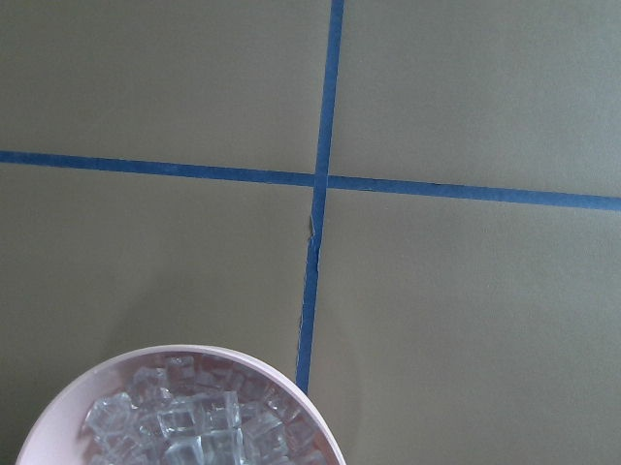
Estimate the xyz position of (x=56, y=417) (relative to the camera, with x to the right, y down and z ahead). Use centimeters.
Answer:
(-15.1, 11.0, 26.4)

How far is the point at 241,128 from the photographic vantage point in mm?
357

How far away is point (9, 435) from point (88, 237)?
0.17 m

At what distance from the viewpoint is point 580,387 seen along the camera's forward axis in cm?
32.9

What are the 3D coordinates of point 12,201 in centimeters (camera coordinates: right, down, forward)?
(-24.6, -2.5, 36.7)

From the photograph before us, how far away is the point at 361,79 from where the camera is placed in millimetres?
352

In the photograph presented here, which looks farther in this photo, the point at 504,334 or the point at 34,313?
the point at 34,313

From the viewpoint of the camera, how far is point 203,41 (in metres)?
0.36

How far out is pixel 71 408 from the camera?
0.27m

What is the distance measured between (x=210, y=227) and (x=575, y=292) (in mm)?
281

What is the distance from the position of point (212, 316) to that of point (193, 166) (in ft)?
0.39

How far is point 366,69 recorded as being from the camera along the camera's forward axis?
0.35 m

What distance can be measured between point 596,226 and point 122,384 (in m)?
0.36

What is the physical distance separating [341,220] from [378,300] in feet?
0.22

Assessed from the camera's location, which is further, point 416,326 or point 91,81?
point 91,81

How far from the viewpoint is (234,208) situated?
1.160ft

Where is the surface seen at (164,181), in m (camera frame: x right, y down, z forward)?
(-0.118, -0.040, 0.359)

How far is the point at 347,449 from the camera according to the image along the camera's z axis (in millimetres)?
337

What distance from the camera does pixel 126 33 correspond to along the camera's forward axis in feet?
1.21

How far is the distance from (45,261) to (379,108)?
0.967 feet

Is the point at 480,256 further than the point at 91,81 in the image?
No
